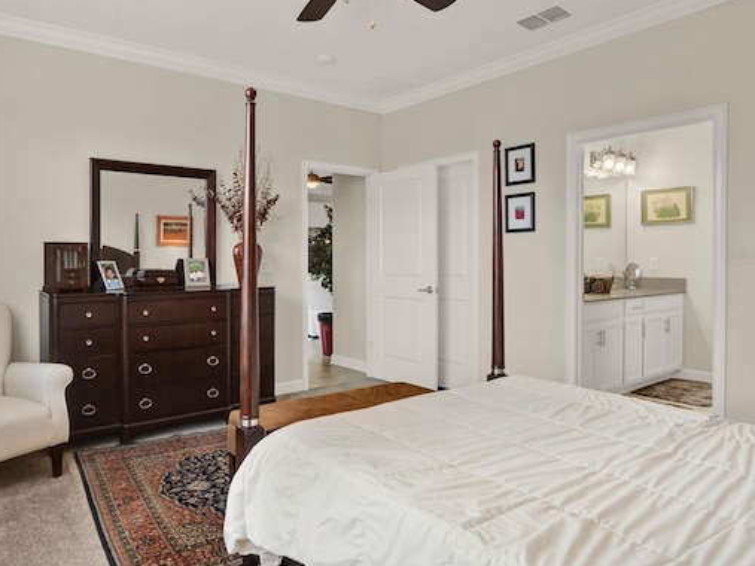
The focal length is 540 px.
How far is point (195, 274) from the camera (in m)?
4.117
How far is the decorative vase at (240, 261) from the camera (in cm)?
418.9
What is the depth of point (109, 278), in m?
3.785
